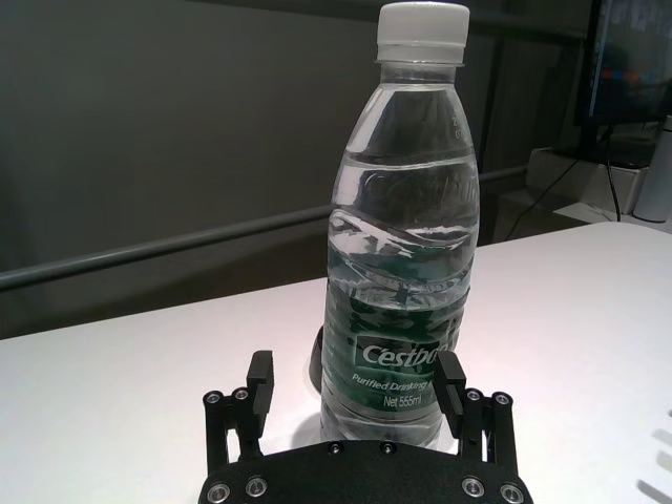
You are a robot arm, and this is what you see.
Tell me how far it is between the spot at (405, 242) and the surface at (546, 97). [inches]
Around 47 inches, point to point.
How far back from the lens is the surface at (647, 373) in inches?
It's 12 inches away.
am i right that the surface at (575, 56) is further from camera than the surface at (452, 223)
Yes
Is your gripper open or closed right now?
My gripper is open, with its two fingers spread apart.
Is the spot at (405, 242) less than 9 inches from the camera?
Yes
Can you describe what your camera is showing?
A clear plastic water bottle with a green label and a white cap stands on a white table in front of my black gripper, with a dark partition behind it.
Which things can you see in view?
I can see a water bottle, a white table, my black gripper, a dark partition with a rail, and part of a screen with cables in the background.
